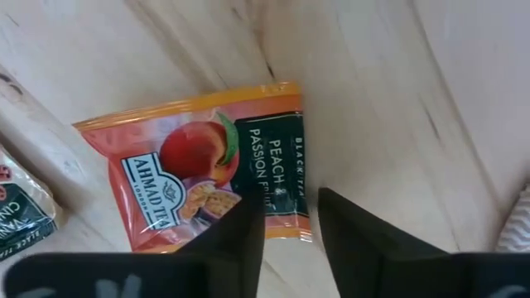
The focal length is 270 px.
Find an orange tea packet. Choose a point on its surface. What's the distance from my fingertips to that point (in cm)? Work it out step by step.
Where the fingertips would meet: pixel (292, 196), depth ≈ 10.9 cm
Orange tea packet: pixel (195, 148), depth ≈ 8.6 cm
Forward = object depth - fingertip depth = 8.6 - 10.9 = -2.3 cm
Right of the fingertips ≈ -3.3 cm
Down from the fingertips ≈ -1.9 cm
Total distance = sqrt(forward^2 + right^2 + down^2) = sqrt((-2.3)^2 + (-3.3)^2 + (-1.9)^2) = 4.4 cm
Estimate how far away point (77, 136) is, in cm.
9.3
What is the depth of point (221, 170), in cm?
9.0
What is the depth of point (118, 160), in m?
0.09
